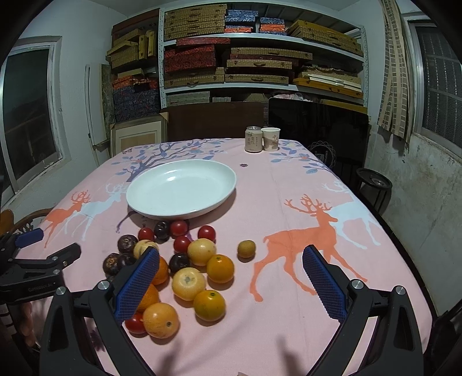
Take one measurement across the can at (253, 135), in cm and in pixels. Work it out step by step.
Real size ≈ 9.7 cm
Edges: (253, 126), (253, 152)
Size in pixels = 152 - 126 = 26 px
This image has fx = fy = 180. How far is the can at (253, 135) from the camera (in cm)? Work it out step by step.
Depth = focal length · real size / size in pixels = 180 · 9.7 / 26 = 67.2 cm
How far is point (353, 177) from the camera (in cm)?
148.9
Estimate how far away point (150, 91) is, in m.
1.345
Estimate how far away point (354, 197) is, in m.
0.363
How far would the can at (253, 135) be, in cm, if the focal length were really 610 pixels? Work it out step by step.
Depth = focal length · real size / size in pixels = 610 · 9.7 / 26 = 227.6 cm
